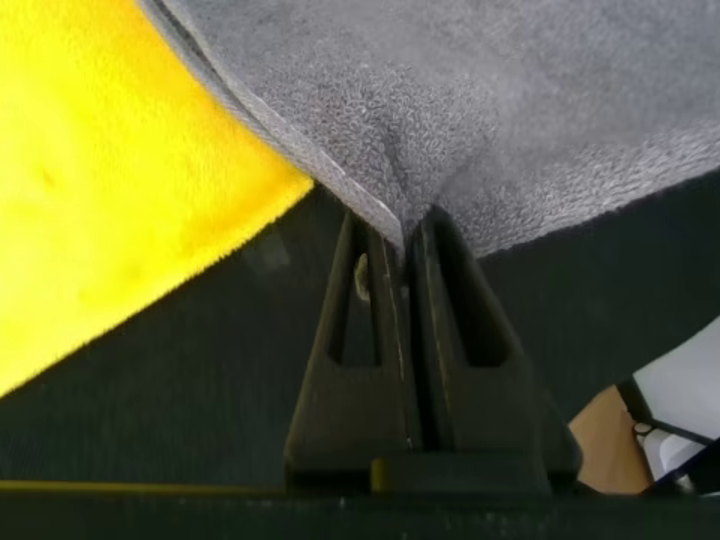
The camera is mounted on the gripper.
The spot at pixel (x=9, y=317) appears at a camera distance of 177 mm.
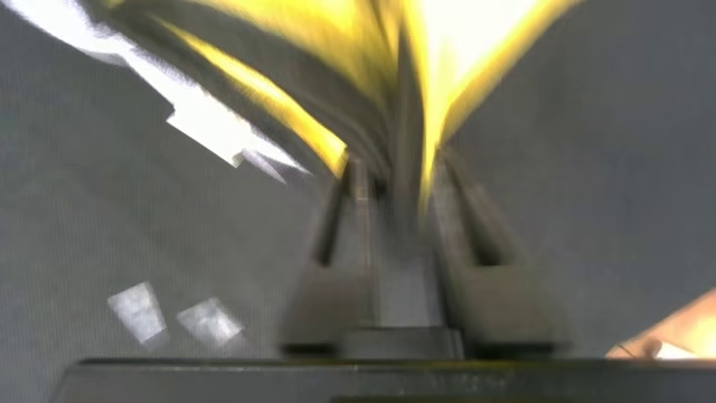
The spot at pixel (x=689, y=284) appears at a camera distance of 200 mm.
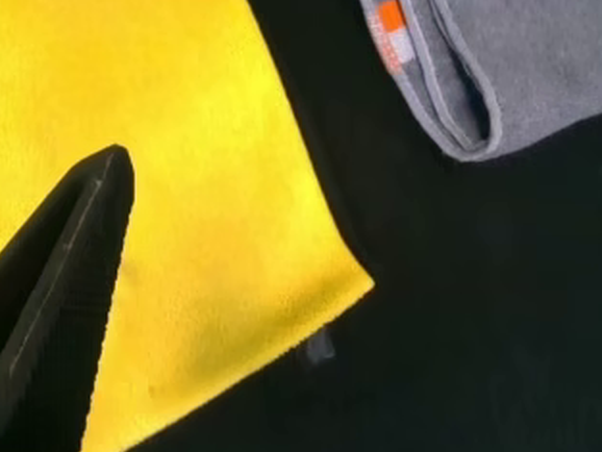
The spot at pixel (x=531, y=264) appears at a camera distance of 346 mm.
